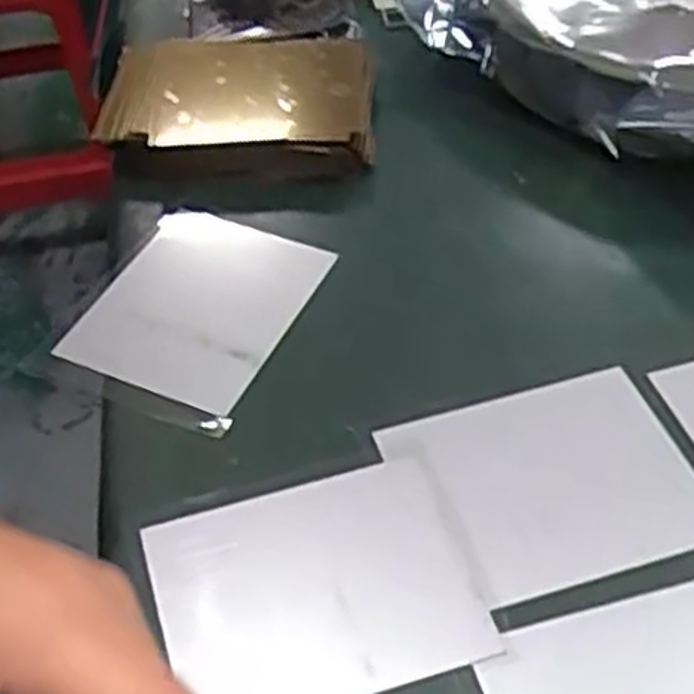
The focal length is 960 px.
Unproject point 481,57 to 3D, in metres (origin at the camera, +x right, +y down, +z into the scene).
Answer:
(0.065, -0.141, 0.491)

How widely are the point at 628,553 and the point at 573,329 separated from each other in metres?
0.098

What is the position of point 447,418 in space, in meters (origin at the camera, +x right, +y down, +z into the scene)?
(0.036, 0.027, 0.353)

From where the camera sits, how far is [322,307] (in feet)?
1.314

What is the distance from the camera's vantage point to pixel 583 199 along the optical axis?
1.466ft

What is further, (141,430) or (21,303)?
(21,303)

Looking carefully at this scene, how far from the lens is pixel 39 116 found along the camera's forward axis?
1904mm

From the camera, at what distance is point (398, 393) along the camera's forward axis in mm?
362

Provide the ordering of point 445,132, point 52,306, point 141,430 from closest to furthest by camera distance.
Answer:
1. point 141,430
2. point 445,132
3. point 52,306

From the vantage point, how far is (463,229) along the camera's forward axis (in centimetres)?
42.3

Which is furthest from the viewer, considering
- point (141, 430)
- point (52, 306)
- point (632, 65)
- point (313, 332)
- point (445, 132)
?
point (52, 306)

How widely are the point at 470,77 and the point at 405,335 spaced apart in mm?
176

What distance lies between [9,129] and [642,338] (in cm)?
182.6

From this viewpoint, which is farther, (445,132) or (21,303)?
(21,303)

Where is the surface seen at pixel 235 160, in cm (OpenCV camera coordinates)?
(-5.1, -8.4, 44.3)

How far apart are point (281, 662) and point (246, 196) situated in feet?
0.746

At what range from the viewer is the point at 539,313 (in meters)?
0.383

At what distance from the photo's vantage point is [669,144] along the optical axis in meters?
0.441

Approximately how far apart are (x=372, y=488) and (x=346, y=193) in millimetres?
162

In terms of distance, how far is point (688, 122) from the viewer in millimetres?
432

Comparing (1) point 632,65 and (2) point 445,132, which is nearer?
(1) point 632,65

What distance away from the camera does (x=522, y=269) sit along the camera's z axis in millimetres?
403

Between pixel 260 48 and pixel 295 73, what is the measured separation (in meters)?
0.036
